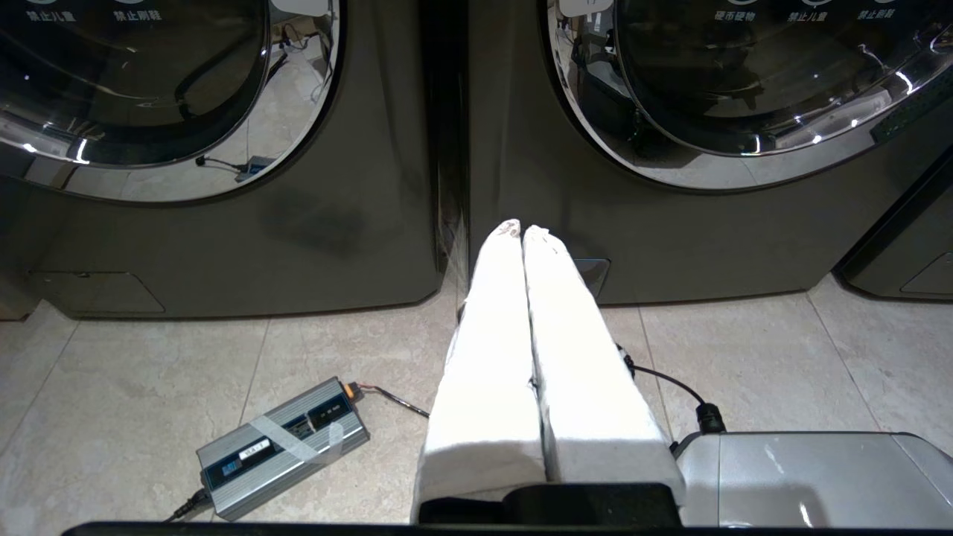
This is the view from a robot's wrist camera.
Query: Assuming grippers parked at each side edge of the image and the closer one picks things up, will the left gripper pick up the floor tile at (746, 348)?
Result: no
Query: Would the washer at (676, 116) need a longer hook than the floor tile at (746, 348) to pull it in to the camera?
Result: no
